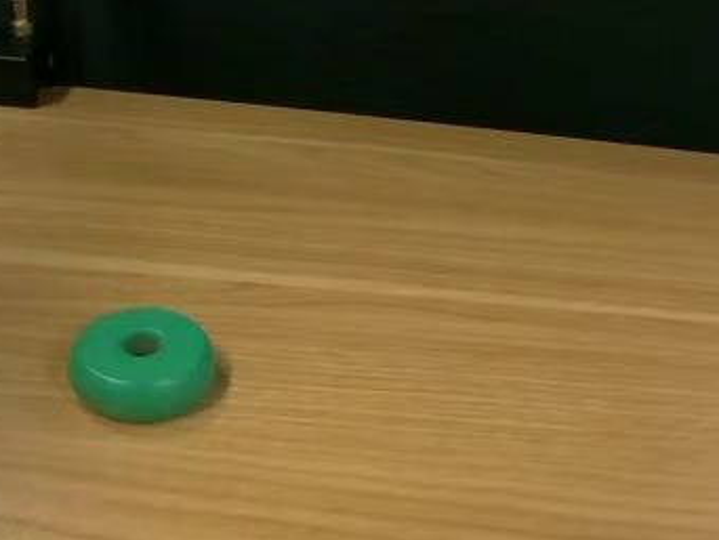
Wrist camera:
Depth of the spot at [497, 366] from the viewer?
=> Approximately 37.3 centimeters.
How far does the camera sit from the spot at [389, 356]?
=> Depth: 37.2 centimeters.
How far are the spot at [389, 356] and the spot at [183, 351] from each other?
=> Around 9.7 centimeters.
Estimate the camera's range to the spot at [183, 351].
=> I'd say 32.5 centimeters.
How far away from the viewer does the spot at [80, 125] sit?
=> Roughly 54.3 centimeters.
